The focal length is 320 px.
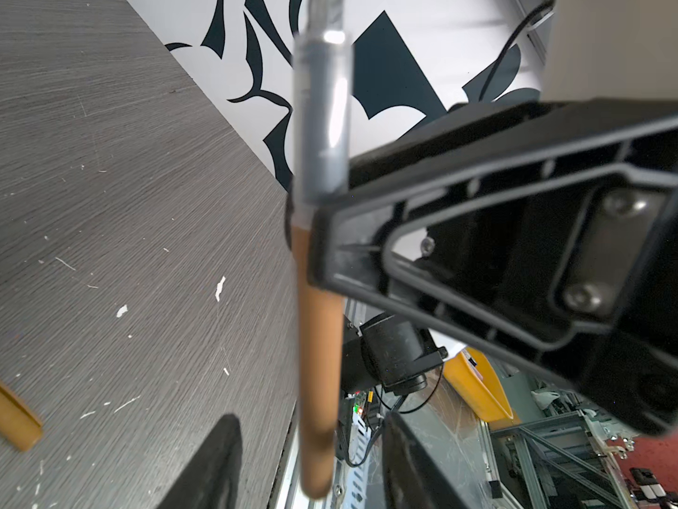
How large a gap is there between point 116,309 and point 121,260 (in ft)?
0.152

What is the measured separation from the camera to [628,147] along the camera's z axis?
0.222 ft

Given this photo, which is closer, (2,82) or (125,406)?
(125,406)

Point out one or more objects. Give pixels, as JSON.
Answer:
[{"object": "uncapped orange-brown pen", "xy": [316, 373]}]

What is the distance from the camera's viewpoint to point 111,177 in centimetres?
30.8

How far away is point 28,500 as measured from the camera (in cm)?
17.2

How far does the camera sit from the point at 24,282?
212 millimetres

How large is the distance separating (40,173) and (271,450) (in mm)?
330

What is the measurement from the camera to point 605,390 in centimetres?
8.5

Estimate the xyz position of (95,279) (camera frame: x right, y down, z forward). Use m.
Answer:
(-0.212, 0.020, 0.253)

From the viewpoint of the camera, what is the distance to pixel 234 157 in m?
0.508

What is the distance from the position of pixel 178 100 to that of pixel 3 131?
0.813ft

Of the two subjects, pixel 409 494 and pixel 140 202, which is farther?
pixel 140 202

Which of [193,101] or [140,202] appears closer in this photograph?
[140,202]

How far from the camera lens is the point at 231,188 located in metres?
0.461

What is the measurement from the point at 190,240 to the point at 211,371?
144 millimetres

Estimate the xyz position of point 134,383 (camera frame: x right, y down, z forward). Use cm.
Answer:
(-16.9, 10.0, 24.4)

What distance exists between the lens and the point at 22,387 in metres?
0.189
